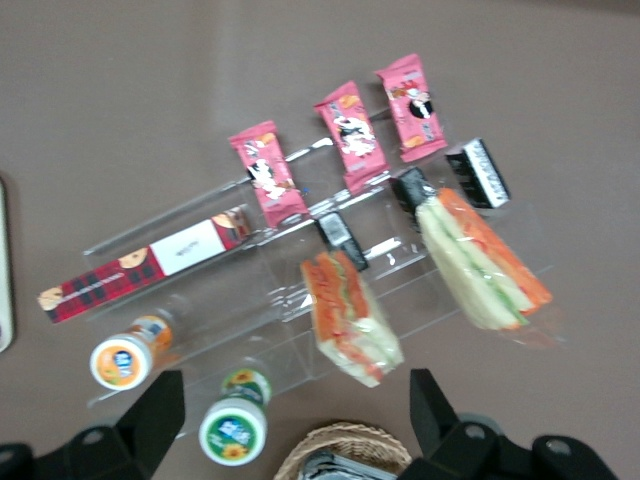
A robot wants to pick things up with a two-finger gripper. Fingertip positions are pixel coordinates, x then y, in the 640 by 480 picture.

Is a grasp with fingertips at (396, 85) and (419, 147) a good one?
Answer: No

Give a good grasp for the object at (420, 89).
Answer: [[372, 112], [441, 114]]

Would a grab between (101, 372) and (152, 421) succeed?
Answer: No

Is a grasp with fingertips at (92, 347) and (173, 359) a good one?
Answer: Yes

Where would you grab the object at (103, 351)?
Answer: [[107, 327], [157, 379]]

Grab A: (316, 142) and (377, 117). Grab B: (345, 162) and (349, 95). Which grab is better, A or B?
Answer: A

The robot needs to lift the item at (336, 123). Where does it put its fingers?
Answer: [[328, 153], [377, 132]]

